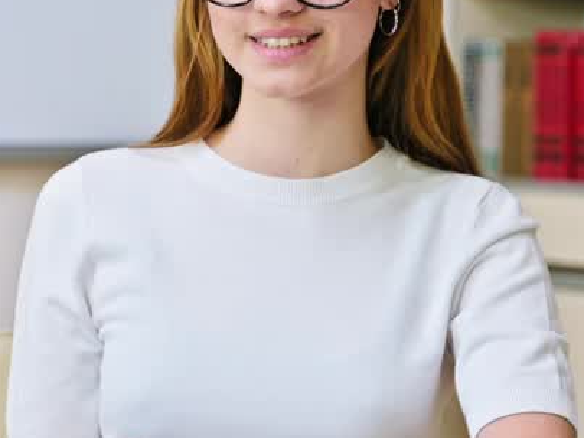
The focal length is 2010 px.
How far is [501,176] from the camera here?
12.2 ft

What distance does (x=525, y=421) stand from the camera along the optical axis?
1667mm

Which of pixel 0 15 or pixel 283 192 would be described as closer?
pixel 283 192

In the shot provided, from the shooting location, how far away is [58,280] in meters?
1.79

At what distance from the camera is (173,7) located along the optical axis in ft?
12.2

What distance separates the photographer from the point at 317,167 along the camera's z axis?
72.0 inches

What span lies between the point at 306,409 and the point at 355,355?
0.07 metres

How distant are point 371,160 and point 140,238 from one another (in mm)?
227

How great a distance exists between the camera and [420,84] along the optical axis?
186 cm

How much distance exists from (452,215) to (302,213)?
137mm

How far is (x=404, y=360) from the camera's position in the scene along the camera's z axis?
5.77 ft

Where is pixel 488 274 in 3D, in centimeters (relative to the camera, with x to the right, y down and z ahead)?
(17, 5, 178)

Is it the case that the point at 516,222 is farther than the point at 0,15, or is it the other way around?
the point at 0,15

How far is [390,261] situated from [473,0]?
2.03m

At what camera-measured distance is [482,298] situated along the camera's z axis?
1767 millimetres

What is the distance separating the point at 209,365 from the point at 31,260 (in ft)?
0.66

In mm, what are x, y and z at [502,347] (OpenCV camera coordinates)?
(178, 109, 1718)

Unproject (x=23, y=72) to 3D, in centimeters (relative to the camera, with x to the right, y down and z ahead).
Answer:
(-48, -26, 356)

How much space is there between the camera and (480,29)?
3773 millimetres

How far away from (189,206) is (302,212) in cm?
10
